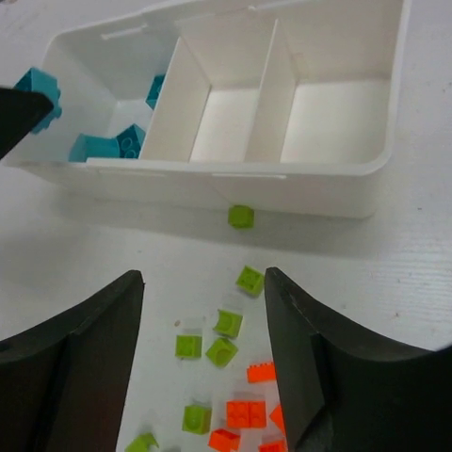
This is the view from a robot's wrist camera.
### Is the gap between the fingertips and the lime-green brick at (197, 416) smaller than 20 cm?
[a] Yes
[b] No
[a] Yes

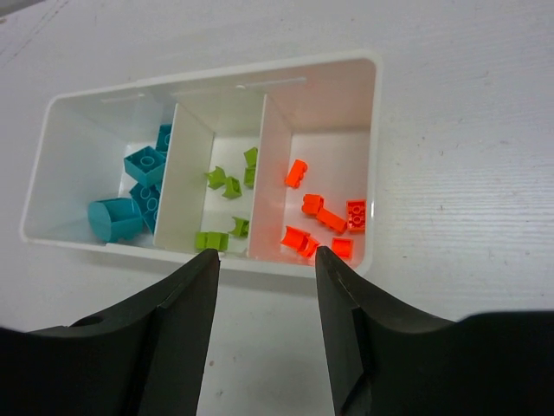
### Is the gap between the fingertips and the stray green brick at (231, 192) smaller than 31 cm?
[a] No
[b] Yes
[b] Yes

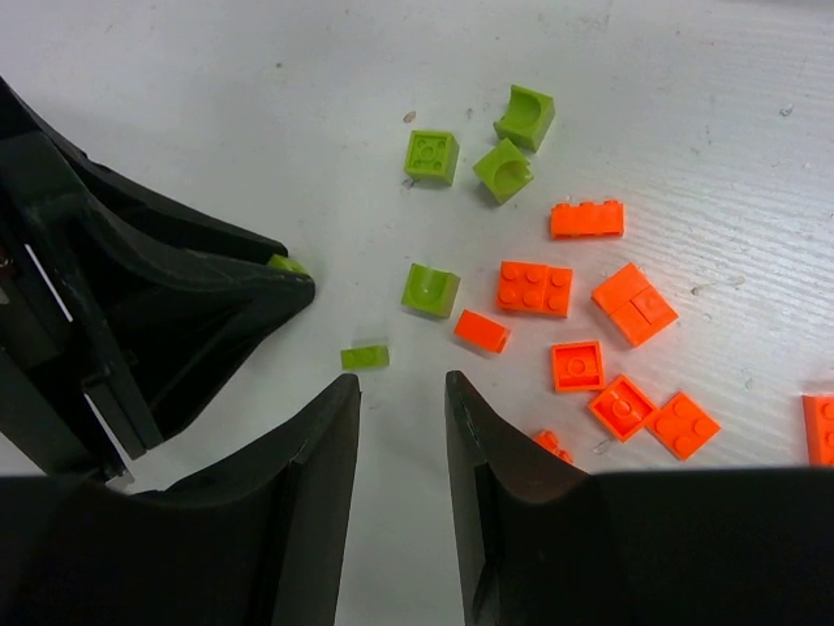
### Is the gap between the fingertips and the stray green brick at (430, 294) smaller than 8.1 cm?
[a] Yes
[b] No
[a] Yes

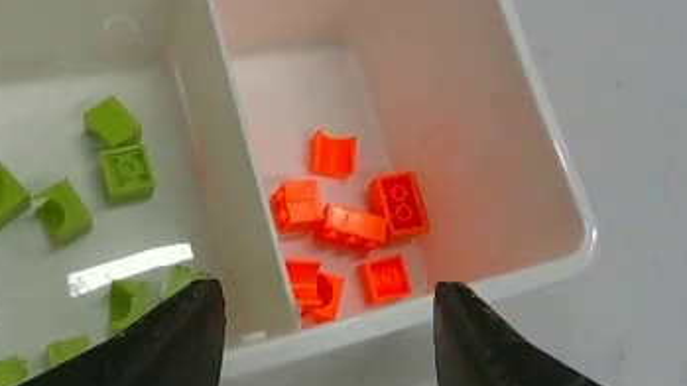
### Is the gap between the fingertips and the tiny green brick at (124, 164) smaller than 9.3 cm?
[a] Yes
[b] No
[b] No

